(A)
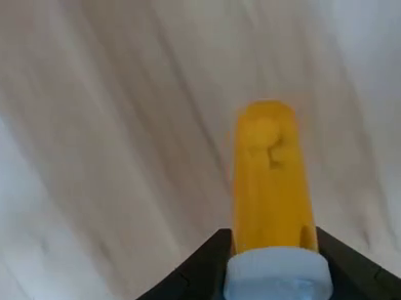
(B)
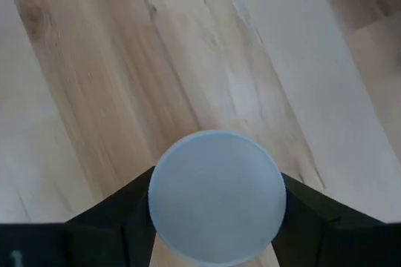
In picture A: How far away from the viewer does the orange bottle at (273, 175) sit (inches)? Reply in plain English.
Seen from the camera, the orange bottle at (273, 175) lies at a depth of 3.6 inches.
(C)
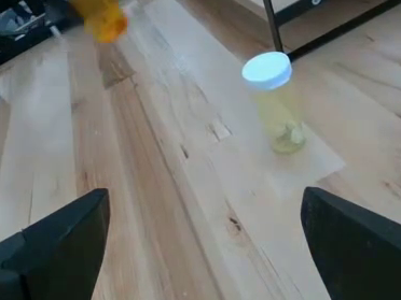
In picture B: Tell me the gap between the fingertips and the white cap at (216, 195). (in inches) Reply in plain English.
The straight-line distance between the gripper tips and the white cap at (216, 195) is 1.4 inches.
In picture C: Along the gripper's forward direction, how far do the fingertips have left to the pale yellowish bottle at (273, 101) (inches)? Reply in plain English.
The pale yellowish bottle at (273, 101) lies ahead of the gripper tips, along the gripper axis, by 3.8 inches.
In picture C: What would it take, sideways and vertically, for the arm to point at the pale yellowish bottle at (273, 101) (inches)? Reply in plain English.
The in-plane displacement between the gripper axis and the pale yellowish bottle at (273, 101) amounts to 1.8 inches to the right and 0.3 inches up.
